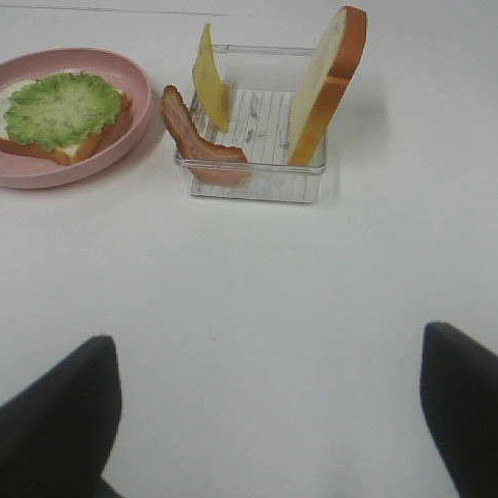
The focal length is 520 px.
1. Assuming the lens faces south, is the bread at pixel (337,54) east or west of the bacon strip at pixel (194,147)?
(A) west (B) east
A
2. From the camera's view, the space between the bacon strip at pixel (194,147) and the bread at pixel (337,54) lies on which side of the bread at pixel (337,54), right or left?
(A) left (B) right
A
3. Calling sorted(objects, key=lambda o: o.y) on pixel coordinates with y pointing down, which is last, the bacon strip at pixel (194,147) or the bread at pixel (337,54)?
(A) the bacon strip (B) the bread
A
